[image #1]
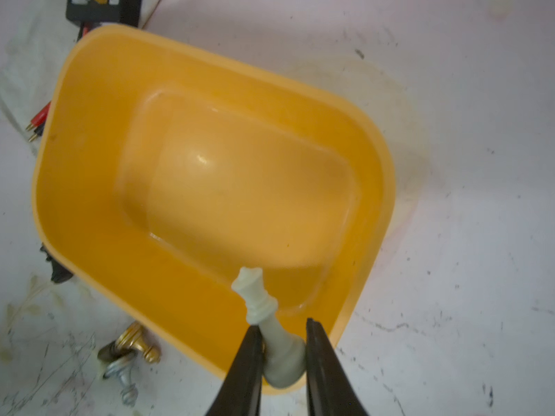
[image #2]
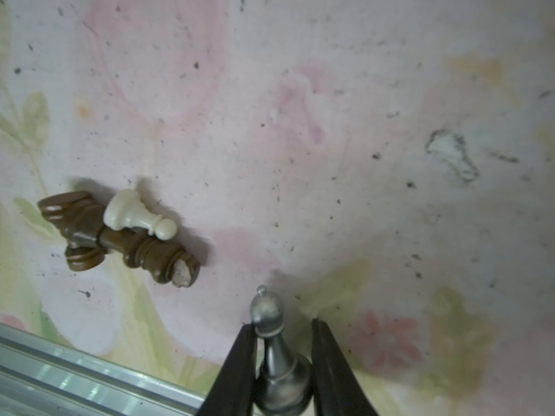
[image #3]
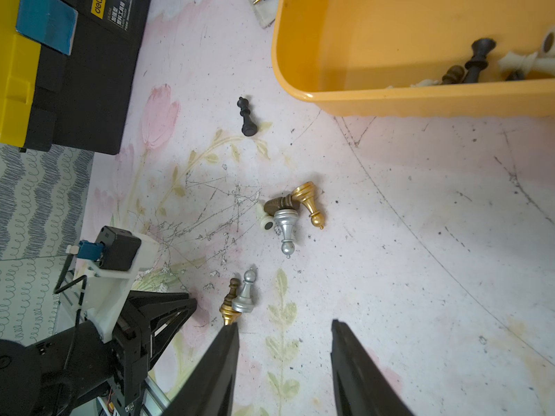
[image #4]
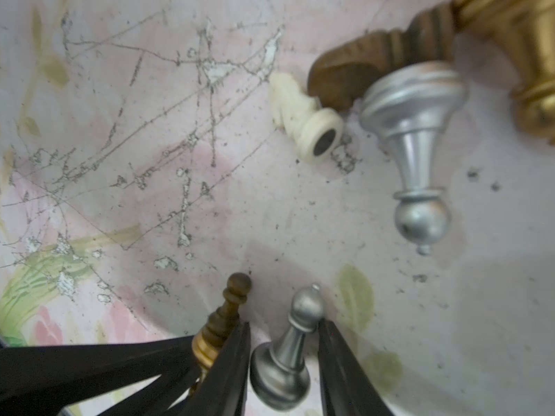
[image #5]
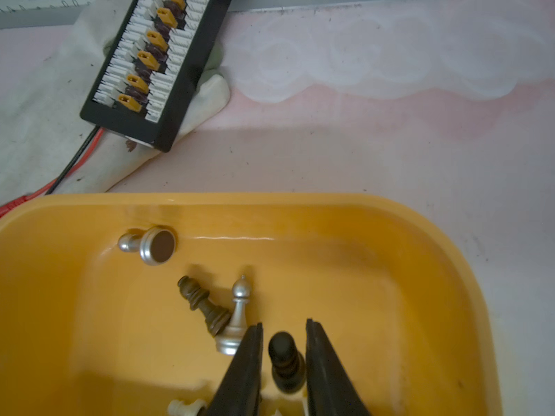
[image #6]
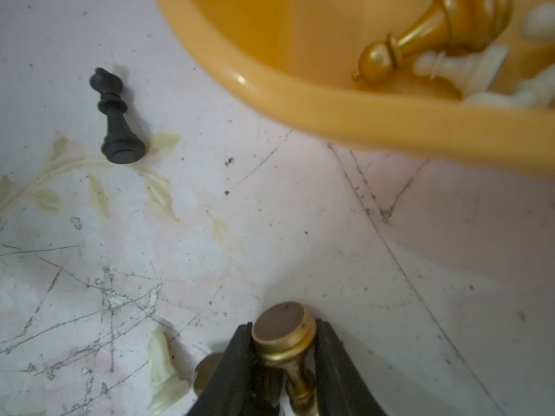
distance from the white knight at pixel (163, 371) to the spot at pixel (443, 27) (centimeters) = 16.3
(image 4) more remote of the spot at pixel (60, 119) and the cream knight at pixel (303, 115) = spot at pixel (60, 119)
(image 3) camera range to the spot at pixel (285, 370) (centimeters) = 23.8
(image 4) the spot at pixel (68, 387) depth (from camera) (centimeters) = 8.3
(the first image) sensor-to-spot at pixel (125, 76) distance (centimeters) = 19.4
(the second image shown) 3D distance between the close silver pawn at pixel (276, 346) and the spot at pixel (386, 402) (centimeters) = 6.0
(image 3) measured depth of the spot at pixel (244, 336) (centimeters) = 26.9
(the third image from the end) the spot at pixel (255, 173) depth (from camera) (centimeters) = 9.9
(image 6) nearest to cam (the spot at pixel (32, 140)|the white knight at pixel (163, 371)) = white knight at pixel (163, 371)
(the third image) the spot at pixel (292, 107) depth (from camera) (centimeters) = 25.1
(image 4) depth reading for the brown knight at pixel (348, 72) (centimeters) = 6.5
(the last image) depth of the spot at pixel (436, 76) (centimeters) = 7.8
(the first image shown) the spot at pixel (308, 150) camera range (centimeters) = 18.2
